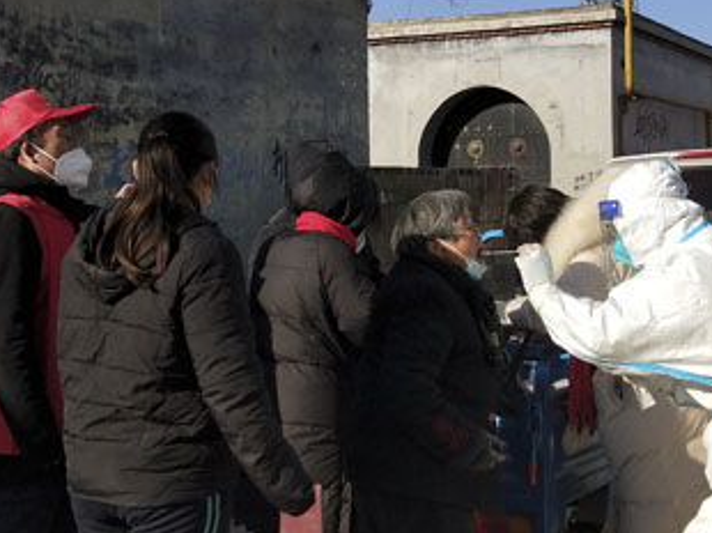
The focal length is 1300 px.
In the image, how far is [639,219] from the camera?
3.74 meters

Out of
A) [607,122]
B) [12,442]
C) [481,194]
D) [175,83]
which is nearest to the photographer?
[12,442]

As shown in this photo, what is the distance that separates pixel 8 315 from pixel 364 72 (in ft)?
27.8

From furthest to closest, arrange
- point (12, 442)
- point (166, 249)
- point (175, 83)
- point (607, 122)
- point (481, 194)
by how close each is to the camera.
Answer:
point (607, 122) > point (481, 194) > point (175, 83) > point (12, 442) > point (166, 249)

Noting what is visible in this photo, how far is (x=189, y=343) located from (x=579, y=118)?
1498 centimetres

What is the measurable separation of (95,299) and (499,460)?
1267 mm

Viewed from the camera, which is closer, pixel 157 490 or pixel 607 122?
pixel 157 490

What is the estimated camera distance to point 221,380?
3.30 meters

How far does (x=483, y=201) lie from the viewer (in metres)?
14.1

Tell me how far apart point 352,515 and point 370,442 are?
1.22 feet

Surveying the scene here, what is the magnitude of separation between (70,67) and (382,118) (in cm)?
1080

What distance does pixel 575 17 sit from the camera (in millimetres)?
17619

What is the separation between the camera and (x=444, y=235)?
3.92 metres

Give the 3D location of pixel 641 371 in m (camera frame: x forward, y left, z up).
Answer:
(3.71, -0.82, -0.30)

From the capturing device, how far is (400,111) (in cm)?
1912

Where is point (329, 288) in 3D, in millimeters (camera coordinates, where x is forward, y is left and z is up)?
(4252, 84, -68)

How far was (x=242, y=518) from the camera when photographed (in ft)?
15.0

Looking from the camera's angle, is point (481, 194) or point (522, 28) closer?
point (481, 194)

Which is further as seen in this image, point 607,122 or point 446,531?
point 607,122

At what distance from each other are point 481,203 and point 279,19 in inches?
154

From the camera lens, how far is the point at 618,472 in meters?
4.59

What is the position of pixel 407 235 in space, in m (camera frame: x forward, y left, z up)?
(3.99, -0.16, 0.10)

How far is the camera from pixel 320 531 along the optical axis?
3.87 meters
